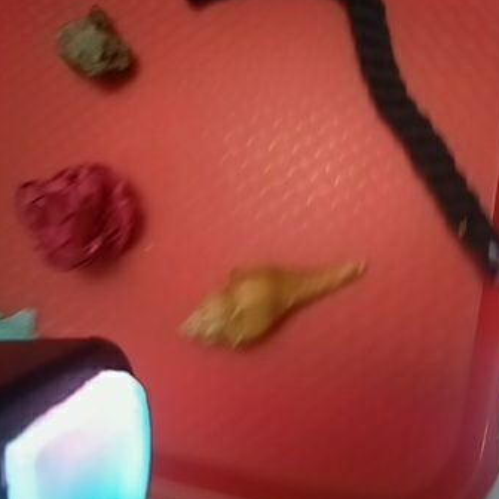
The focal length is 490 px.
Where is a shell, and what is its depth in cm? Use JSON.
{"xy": [263, 302], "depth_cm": 21.1}
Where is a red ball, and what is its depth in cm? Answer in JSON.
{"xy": [77, 214], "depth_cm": 20.7}
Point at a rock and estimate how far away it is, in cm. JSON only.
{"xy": [92, 45], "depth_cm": 22.7}
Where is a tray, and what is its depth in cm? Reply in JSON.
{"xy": [299, 426], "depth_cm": 22.7}
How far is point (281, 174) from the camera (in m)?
0.242
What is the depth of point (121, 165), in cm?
24.6
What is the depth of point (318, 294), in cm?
23.0
